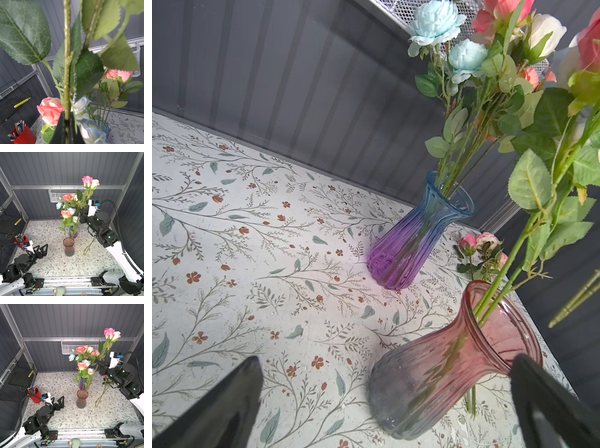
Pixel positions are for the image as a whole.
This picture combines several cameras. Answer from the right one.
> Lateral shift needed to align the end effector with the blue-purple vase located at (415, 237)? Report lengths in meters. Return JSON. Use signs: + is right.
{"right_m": 0.056}
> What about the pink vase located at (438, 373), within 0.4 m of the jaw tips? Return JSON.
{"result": true}
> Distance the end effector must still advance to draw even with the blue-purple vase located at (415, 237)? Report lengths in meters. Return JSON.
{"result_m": 0.327}
